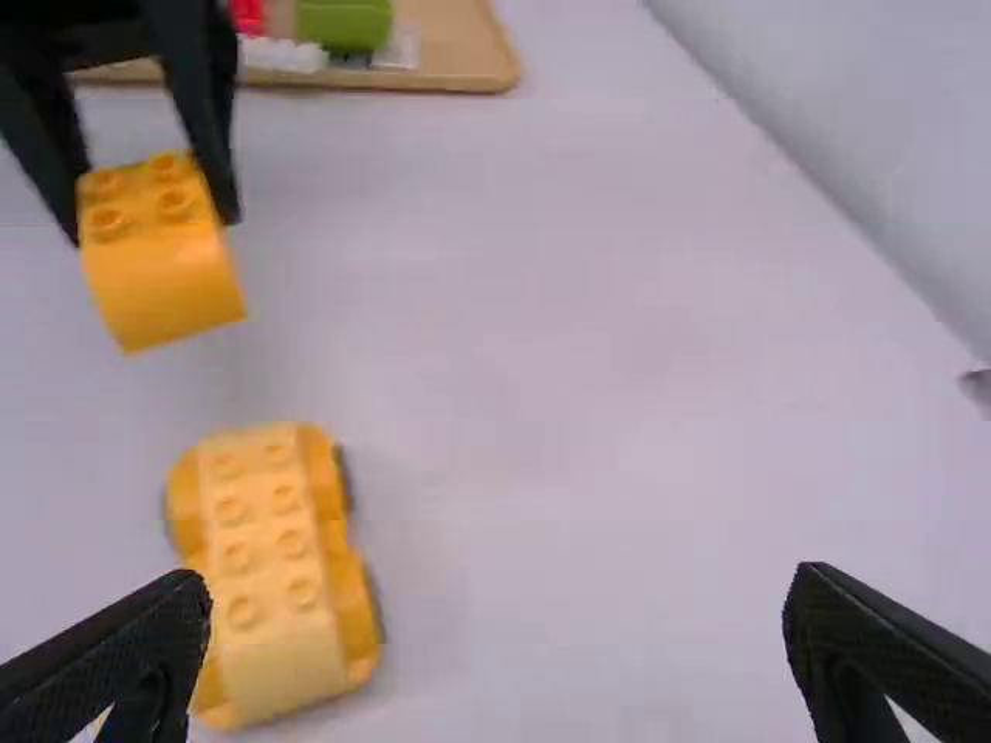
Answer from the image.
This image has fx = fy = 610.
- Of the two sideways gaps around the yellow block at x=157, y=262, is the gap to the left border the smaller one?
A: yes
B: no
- A: yes
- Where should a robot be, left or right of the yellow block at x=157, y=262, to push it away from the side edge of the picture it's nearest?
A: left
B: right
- A: left
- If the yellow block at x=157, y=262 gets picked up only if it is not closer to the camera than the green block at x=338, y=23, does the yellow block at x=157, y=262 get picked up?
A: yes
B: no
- B: no
